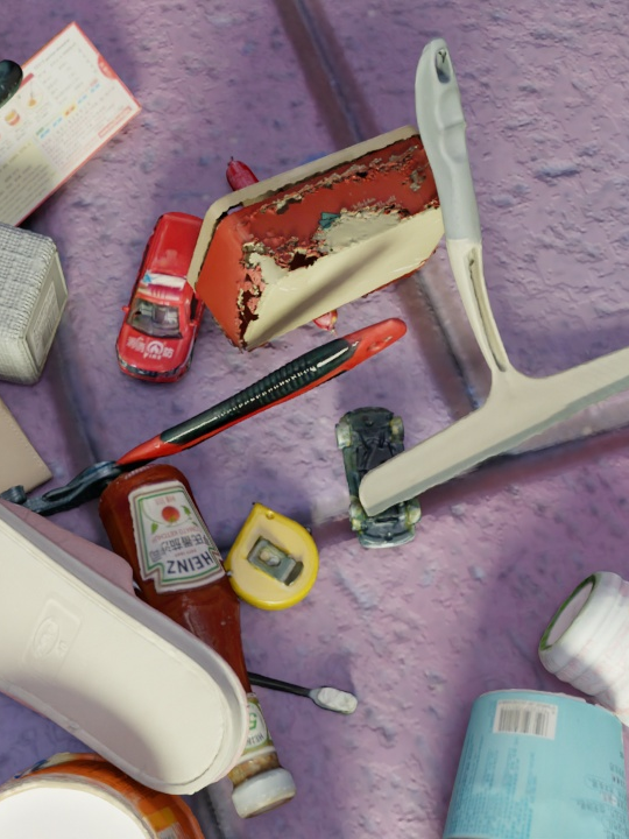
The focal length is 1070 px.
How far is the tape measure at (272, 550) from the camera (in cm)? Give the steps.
Edge pixels: (295, 521), (251, 605)
Actual size ≈ 5.8 cm
Size in the image = √((295 − 251)² + (605 − 521)²) = 95 px
Distance from the camera = focal length × actual size / size in the image = 1070 × 5.8 / 95 = 65.3 cm
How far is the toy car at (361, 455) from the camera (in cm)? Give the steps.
Edge pixels: (366, 407), (391, 547)
Actual size ≈ 8.9 cm
Size in the image = √((391 − 366)² + (547 − 407)²) = 142 px
Distance from the camera = focal length × actual size / size in the image = 1070 × 8.9 / 142 = 67.1 cm
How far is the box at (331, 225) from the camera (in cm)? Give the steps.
Edge pixels: (195, 293), (433, 180)
Actual size ≈ 16.5 cm
Size in the image = √((433 − 195)² + (293 − 180)²) = 263 px
Distance from the camera = focal length × actual size / size in the image = 1070 × 16.5 / 263 = 67.1 cm
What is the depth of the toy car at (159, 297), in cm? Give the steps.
Edge pixels: (184, 212), (146, 380)
Actual size ≈ 11.4 cm
Size in the image = √((184 − 146)² + (380 − 212)²) = 172 px
Distance from the camera = focal length × actual size / size in the image = 1070 × 11.4 / 172 = 70.9 cm
